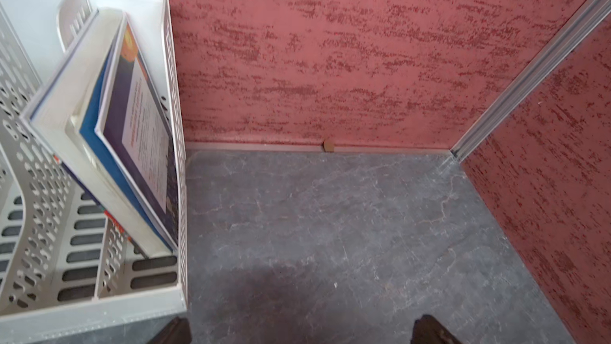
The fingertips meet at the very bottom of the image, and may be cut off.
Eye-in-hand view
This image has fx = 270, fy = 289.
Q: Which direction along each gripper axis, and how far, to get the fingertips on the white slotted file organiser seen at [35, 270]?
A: left by 12.7 inches / down by 5.8 inches / forward by 7.0 inches
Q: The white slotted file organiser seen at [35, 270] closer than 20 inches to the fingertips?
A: yes
